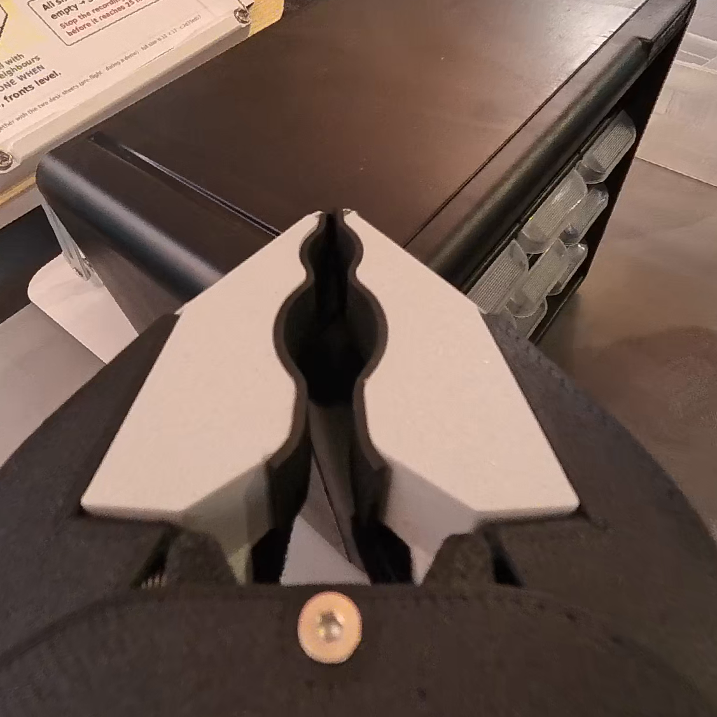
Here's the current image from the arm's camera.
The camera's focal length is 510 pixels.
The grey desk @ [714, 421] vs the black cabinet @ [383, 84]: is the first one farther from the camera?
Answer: yes
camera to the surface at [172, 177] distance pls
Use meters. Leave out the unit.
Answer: 0.166
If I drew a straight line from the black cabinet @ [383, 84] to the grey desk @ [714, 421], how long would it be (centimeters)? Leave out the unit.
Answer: 29.6
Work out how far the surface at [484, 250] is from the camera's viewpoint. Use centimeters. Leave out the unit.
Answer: 15.4
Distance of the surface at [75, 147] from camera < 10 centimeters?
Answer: no
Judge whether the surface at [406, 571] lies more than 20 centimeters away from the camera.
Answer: yes
